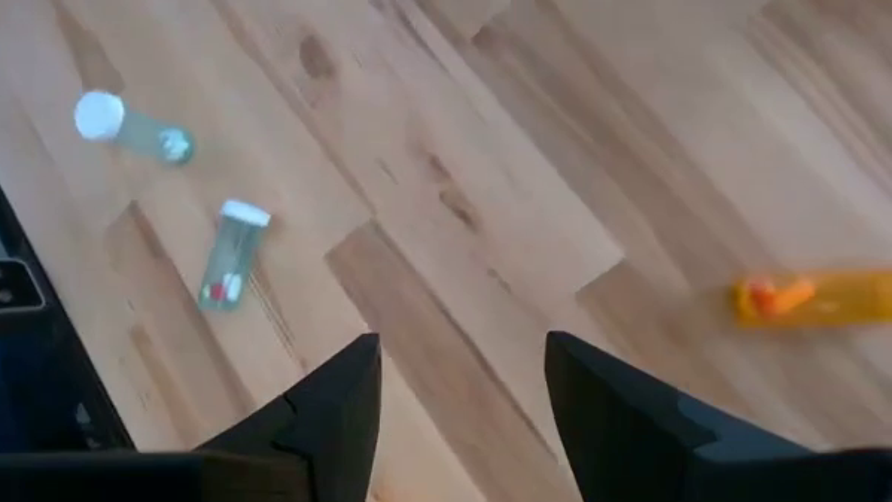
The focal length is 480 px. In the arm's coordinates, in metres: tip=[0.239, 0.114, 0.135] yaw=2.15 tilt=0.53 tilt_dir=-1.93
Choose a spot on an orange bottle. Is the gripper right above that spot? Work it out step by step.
Orange bottle: pixel (818, 298)
Spot straight below the gripper: (540, 320)
Error right in the image ≈ 0.123 m
Error up in the image ≈ 0.011 m
Image right, in the arm's axes = (cos(yaw), sin(yaw)) = (cos(2.15), sin(2.15)) = (-0.547, 0.837)
Image up, in the arm's axes = (-sin(yaw), cos(yaw)) = (-0.837, -0.547)
Move = error right · image right + error up · image up = 0.123 · (-0.547, 0.837) + 0.011 · (-0.837, -0.547) = (-0.076, 0.097) m
New position = tip + move = (0.239, 0.114) + (-0.076, 0.097) = (0.163, 0.211) m
Distance to move = √((-0.076)² + 0.097²) = 0.123 m
Lined up (within 0.02 m)? 0.123 ≥ 0.02, so no
